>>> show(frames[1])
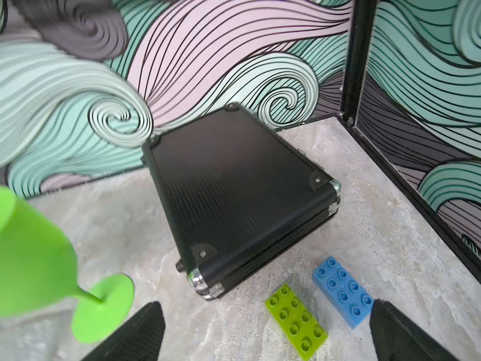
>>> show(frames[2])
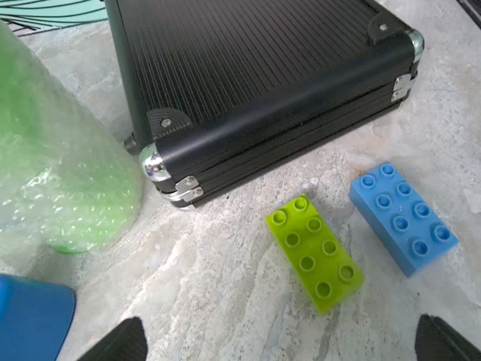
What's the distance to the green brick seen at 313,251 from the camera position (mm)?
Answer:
Estimated at 177 mm.
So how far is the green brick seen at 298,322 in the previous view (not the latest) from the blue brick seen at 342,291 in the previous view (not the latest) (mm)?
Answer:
About 58 mm.
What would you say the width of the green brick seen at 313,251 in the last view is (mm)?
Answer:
Best guess: 31 mm.
